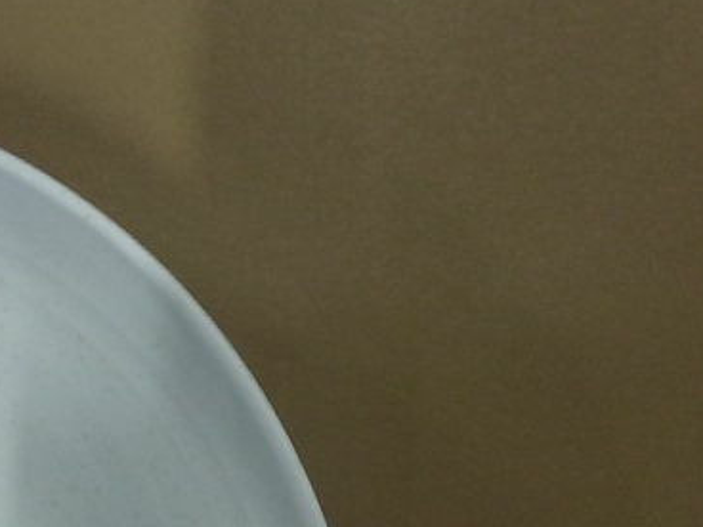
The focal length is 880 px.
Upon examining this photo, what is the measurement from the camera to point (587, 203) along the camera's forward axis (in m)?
0.172

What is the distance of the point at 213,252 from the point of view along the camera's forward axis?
0.171 meters

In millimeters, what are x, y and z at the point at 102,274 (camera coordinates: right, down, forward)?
(-44, 2, 153)

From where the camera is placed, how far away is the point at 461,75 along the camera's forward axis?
17.3cm

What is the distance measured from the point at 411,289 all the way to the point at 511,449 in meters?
0.036

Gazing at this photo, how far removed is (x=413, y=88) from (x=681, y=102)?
0.163ft

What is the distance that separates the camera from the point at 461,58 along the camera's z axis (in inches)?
6.81

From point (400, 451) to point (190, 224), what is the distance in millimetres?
60

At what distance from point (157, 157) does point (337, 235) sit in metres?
0.039

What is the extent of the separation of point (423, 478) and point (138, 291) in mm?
65

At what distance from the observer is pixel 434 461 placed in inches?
6.69

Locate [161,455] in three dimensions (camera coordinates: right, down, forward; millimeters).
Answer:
(-35, 36, 160)

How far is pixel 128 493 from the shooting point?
163 mm

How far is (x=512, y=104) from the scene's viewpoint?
173 millimetres

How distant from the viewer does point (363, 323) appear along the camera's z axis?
0.561 feet

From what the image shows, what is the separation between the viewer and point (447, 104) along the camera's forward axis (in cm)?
17.3

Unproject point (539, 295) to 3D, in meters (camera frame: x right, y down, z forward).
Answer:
(0.035, 0.006, 0.171)
